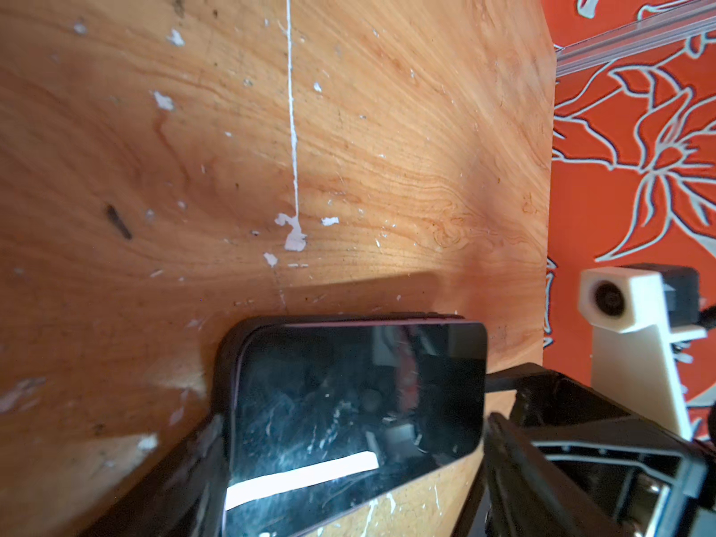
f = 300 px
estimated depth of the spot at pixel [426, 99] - 7.7 inches.
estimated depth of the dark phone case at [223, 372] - 3.7 inches.
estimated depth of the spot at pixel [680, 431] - 6.5 inches.
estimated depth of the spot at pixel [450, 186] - 9.0 inches.
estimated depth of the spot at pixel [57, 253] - 2.7 inches.
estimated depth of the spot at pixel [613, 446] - 5.6 inches.
